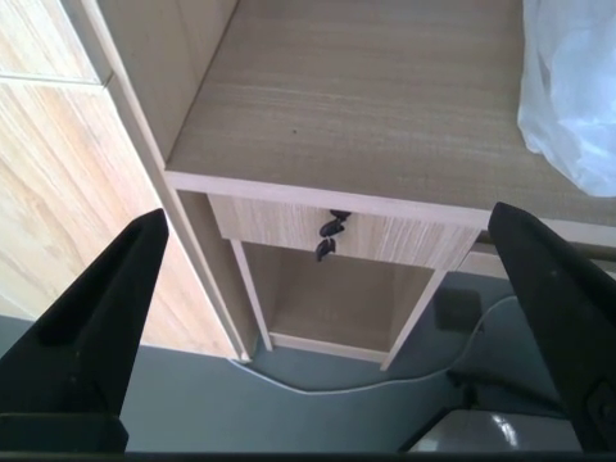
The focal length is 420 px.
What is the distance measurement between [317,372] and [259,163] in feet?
2.418

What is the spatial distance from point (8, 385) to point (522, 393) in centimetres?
113.7

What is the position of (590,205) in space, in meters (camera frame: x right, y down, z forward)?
(0.258, -0.023, 0.394)

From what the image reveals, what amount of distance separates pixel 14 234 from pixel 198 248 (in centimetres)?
25.5

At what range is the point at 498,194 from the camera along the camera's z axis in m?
0.399

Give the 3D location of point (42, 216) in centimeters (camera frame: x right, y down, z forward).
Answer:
(-32.4, -1.8, 49.7)

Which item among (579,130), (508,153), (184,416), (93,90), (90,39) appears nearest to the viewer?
(90,39)

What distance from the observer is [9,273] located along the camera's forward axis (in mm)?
687

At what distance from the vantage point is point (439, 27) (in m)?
0.543

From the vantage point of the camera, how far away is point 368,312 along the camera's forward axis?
0.974 m

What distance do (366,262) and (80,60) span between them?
0.827 m

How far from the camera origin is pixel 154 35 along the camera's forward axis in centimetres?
36.2

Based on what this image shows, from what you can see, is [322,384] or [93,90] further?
[322,384]

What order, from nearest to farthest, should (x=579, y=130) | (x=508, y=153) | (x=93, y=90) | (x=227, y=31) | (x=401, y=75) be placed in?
1. (x=93, y=90)
2. (x=579, y=130)
3. (x=508, y=153)
4. (x=401, y=75)
5. (x=227, y=31)

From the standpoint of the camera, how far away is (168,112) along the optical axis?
410mm

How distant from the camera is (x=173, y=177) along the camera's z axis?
16.64 inches

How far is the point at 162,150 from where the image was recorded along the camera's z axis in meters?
0.403

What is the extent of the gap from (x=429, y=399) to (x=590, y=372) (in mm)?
1000

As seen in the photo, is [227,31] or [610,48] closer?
[610,48]

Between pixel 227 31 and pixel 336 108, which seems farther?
pixel 227 31

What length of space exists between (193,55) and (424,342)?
87.7 cm

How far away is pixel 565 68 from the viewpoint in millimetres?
357

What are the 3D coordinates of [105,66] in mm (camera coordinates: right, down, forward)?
(-152, -124, 309)
